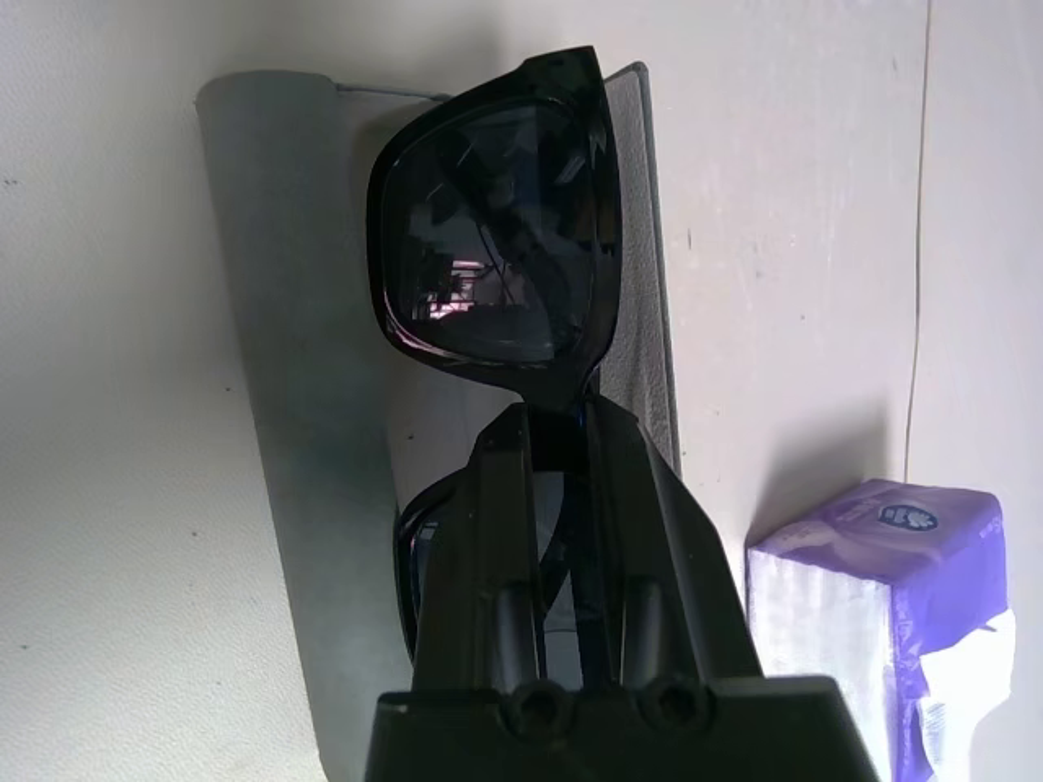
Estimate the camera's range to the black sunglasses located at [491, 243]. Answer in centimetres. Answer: 12.0 cm
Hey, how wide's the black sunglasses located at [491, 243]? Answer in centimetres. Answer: 4.8 cm
